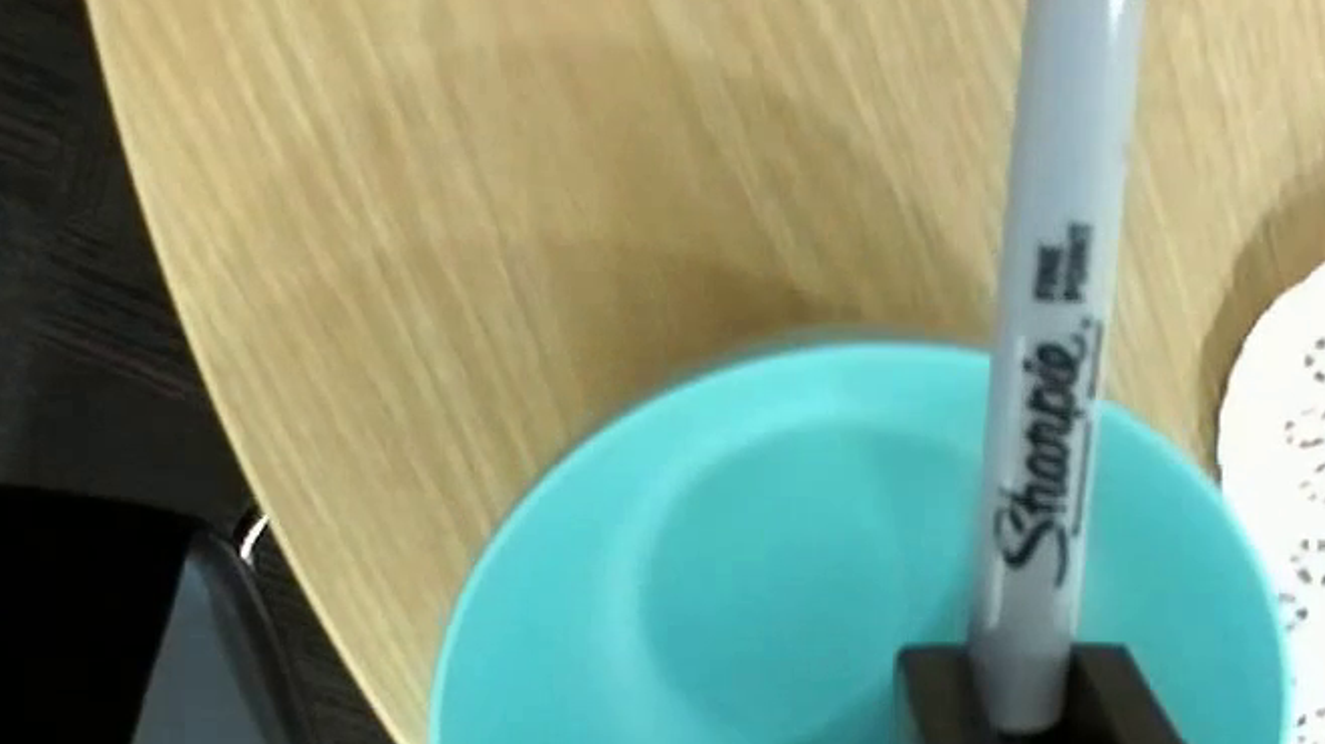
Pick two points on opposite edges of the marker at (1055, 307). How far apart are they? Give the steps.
True span ≈ 1.0 cm
Endpoints: (1000, 301), (1108, 313)
Apparent span = √((1108 − 1000)² + (313 − 301)²) = 109 px
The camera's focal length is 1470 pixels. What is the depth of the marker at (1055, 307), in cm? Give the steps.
Distance from the camera = focal length × true span ÷ apparent span = 1470 × 1.0 ÷ 109 = 13.5 cm
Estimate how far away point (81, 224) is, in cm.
104.3
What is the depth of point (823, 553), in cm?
33.9
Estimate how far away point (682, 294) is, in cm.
31.3
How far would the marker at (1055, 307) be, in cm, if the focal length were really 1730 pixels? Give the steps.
Distance from the camera = focal length × true span ÷ apparent span = 1730 × 1.0 ÷ 109 = 15.9 cm
